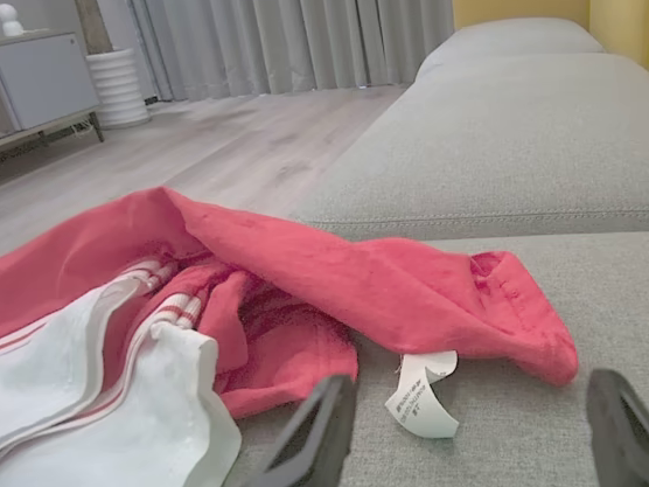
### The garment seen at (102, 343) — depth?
286 mm.

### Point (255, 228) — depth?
299 mm.

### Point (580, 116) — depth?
768 mm.

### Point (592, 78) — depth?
1012 mm.

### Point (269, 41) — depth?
3824 mm.

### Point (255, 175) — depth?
2209 mm.

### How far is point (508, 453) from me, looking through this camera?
200 mm.

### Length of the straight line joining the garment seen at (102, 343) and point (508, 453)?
190 mm.

